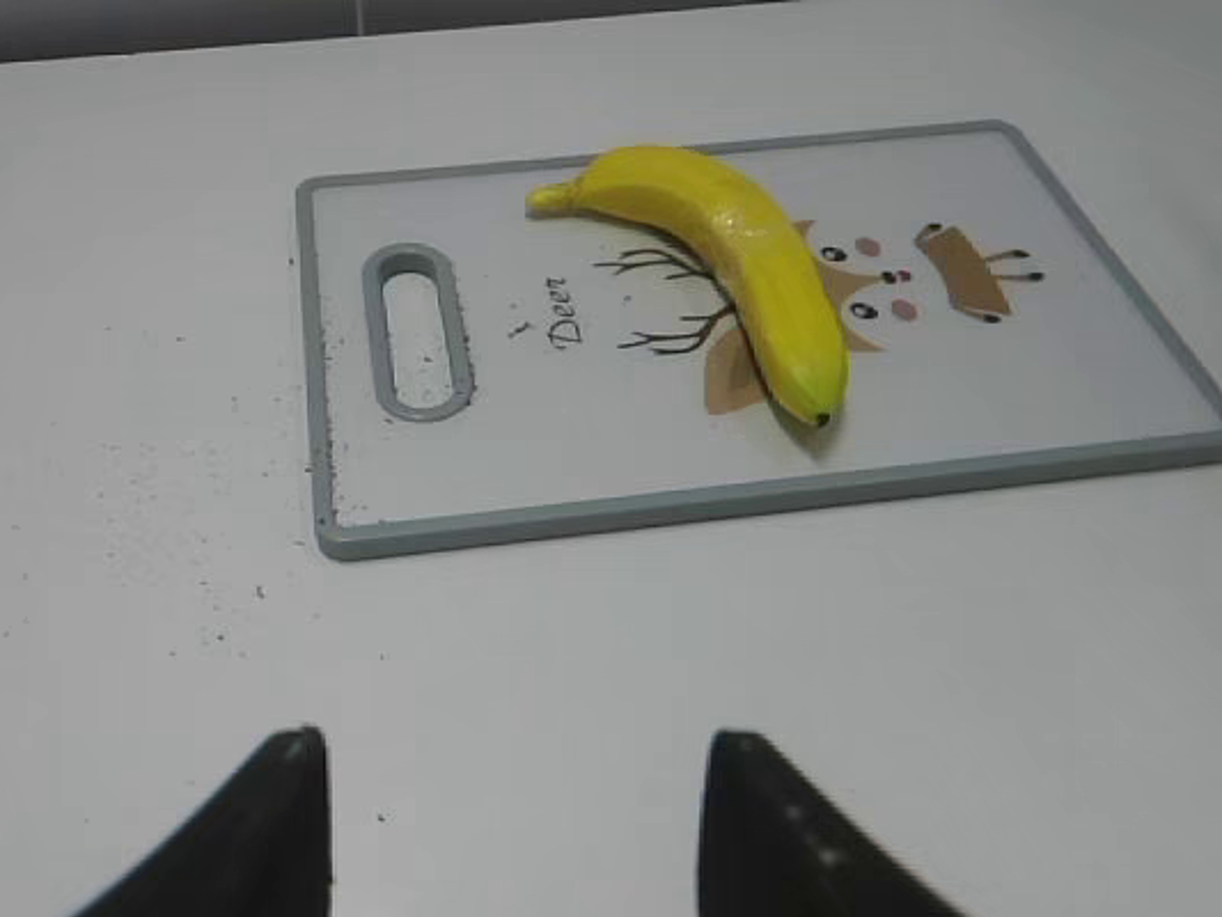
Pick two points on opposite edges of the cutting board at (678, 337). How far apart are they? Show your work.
True size ≈ 35.1 cm
Opposite edges: (308, 371), (1144, 295)
Size in the image = √((1144 − 308)² + (371 − 295)²) = 839 px
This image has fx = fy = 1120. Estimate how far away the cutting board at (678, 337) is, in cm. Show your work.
Depth = focal length × true size ÷ size in the image = 1120 × 35.1 ÷ 839 = 46.9 cm
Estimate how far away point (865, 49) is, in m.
0.610
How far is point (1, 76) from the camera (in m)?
0.631
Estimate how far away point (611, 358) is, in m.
0.467
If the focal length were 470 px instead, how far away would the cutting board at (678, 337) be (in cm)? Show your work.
Depth = focal length × true size ÷ size in the image = 470 × 35.1 ÷ 839 = 19.7 cm
